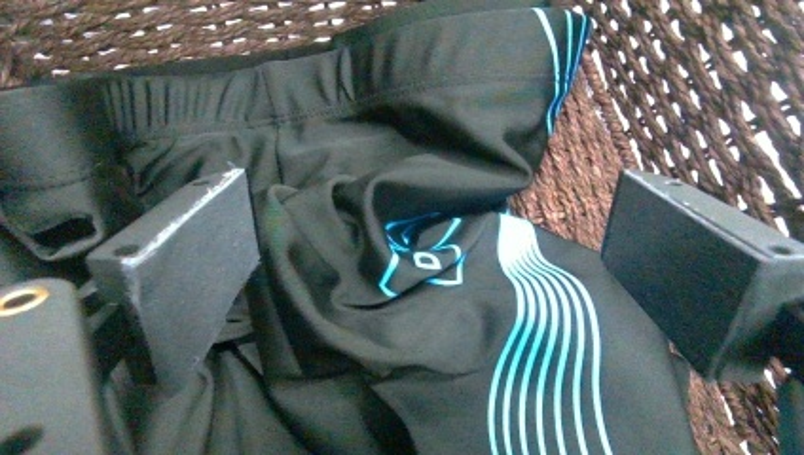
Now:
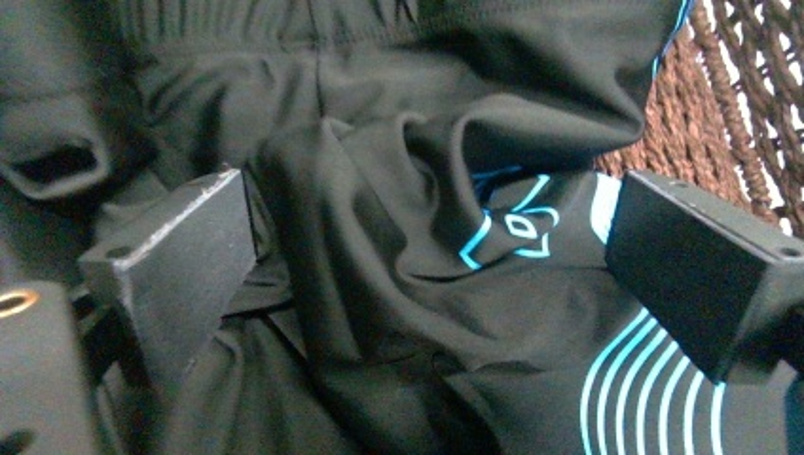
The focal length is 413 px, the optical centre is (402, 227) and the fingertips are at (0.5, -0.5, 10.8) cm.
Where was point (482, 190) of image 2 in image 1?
[412, 232]
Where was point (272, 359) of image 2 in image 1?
[239, 382]
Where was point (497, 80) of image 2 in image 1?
[420, 143]
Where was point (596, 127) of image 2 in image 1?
[491, 179]
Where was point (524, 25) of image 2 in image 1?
[431, 102]
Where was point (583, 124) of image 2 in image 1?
[480, 176]
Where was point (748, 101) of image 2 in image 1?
[637, 145]
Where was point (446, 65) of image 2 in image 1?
[379, 133]
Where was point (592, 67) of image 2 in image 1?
[486, 131]
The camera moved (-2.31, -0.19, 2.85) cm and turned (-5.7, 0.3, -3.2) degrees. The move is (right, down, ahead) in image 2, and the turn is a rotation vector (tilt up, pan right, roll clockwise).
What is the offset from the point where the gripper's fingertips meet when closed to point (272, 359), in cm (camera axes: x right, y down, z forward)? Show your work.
Same point in image 1: (239, 382)
Lens distortion: small
With the camera's turn undone = (239, 382) rotated by (5.7, -0.3, 3.2) degrees = (234, 328)
Disparity in x = 234 - 272 = -38 px
Pixels from centre = 234 - 402 = -168 px
Depth = (focal length * move right - pixels from centre * move ahead) / disparity = (413 * (-2.31) - (-168) * 2.85) / (-38) = (-954.03 - (-478.8)) / (-38) = -475.23 / (-38) = 12.5 cm
Right of the camera = (x - centre x) * depth / focal length = (272 - 402) * 12.5 / 413 = -3.9 cm
Down from the camera = (y - centre y) * depth / focal length = (359 - 227) * 12.5 / 413 = 4.0 cm
Offset = (right, down, depth) - fingertips = (-3.9, 4.0, 12.5) - (0.5, -0.5, 10.8) = (-4.4, 4.5, 1.7) cm
Would the fingertips close on that exact spot? no
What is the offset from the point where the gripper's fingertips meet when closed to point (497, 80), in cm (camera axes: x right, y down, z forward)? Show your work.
Same point in image 1: (420, 143)
Lens distortion: small
With the camera's turn undone = (420, 143) rotated by (5.7, -0.3, 3.2) degrees = (424, 100)
Disparity in x = 424 - 497 = -73 px
Pixels from centre = 424 - 402 = 22 px
Depth = (focal length * move right - pixels from centre * move ahead) / disparity = (413 * (-2.31) - 22 * 2.85) / (-73) = (-954.03 - 62.7) / (-73) = -1016.73 / (-73) = 13.9 cm
Right of the camera = (x - centre x) * depth / focal length = (497 - 402) * 13.9 / 413 = 3.2 cm
Down from the camera = (y - centre y) * depth / focal length = (80 - 227) * 13.9 / 413 = -4.9 cm
Offset = (right, down, depth) - fingertips = (3.2, -4.9, 13.9) - (0.5, -0.5, 10.8) = (2.7, -4.4, 3.1) cm
Would the fingertips close on that exact spot? no
